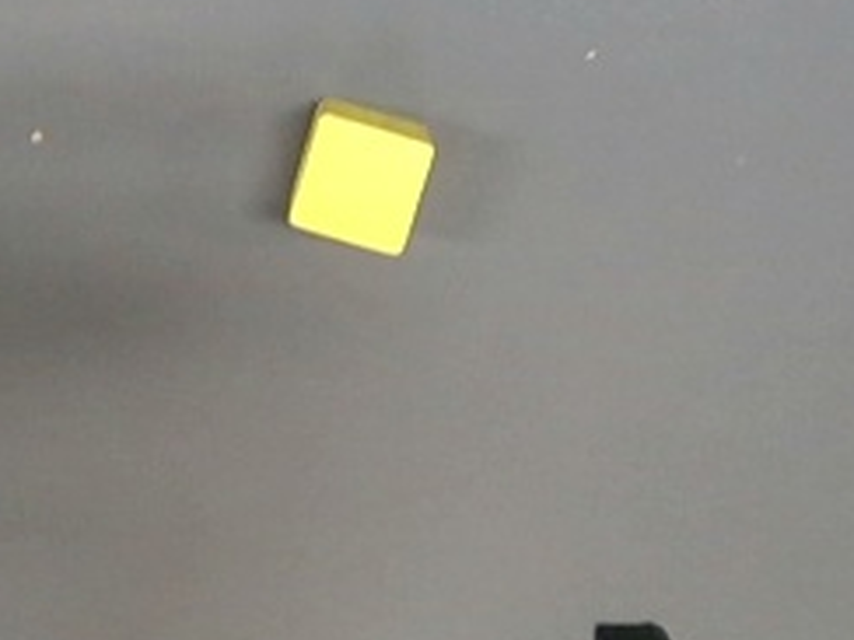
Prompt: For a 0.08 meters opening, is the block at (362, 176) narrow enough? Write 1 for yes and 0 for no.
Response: 1

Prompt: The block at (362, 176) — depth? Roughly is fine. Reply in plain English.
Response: Close to 0.55 meters.

